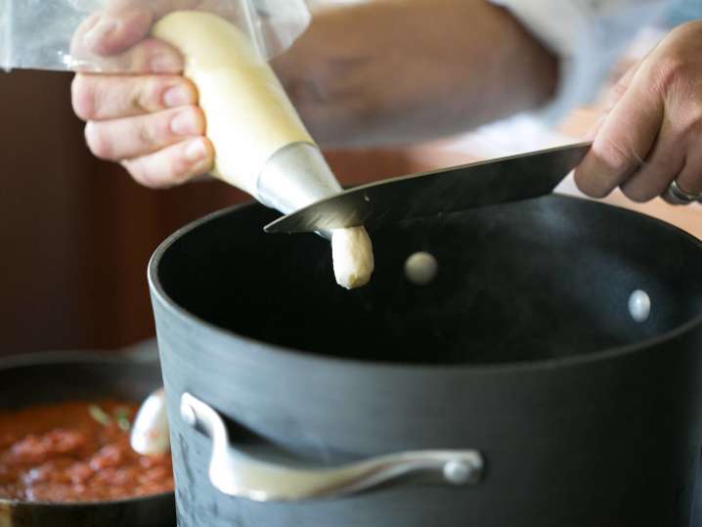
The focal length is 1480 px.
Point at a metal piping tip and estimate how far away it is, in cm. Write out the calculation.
Pixel: (296, 179)
Opposite edges: (257, 191), (329, 168)
Span in pixels = √((329 - 257)² + (191 - 168)²) = 76 px
Real span ≈ 4.0 cm
Distance = focal length · real span / span in pixels = 1480 · 4.0 / 76 = 77.9 cm
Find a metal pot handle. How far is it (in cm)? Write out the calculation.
Pixel: (318, 480)
Opposite edges: (212, 460), (479, 480)
Span in pixels = √((479 - 212)² + (480 - 460)²) = 268 px
Real span ≈ 11.6 cm
Distance = focal length · real span / span in pixels = 1480 · 11.6 / 268 = 64.1 cm
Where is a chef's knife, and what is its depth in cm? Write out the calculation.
Pixel: (437, 193)
Opposite edges: (267, 228), (587, 152)
Span in pixels = √((587 - 267)² + (228 - 152)²) = 329 px
Real span ≈ 17.3 cm
Distance = focal length · real span / span in pixels = 1480 · 17.3 / 329 = 77.8 cm
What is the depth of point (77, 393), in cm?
106.0
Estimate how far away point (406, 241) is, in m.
0.902
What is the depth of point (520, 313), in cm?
90.1
